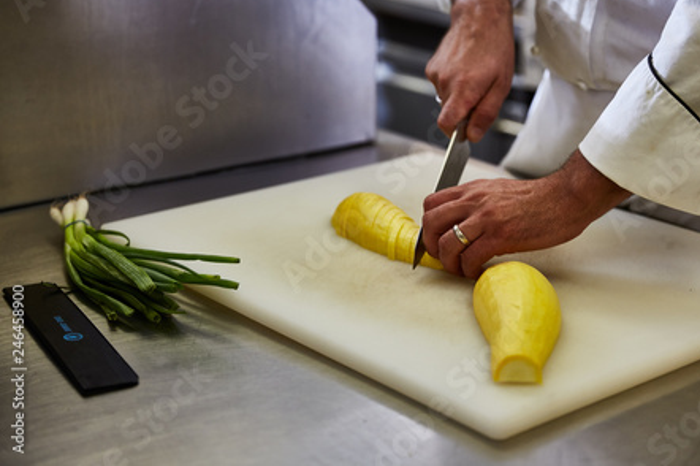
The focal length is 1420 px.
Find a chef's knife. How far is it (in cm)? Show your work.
Pixel: (447, 175)
Endpoints: (414, 268), (466, 119)
Size in pixels = √((466 - 414)² + (268 - 119)²) = 158 px
Actual size ≈ 17.8 cm
Depth = focal length × actual size / size in pixels = 1420 × 17.8 / 158 = 160.0 cm
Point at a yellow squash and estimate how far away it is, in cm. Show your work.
Pixel: (517, 320)
Endpoints: (509, 262), (526, 381)
Size in pixels = √((526 - 509)² + (381 - 262)²) = 120 px
Actual size ≈ 10.9 cm
Depth = focal length × actual size / size in pixels = 1420 × 10.9 / 120 = 129.0 cm
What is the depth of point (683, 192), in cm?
141.6
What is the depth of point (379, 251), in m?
1.500
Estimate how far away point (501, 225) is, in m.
1.418
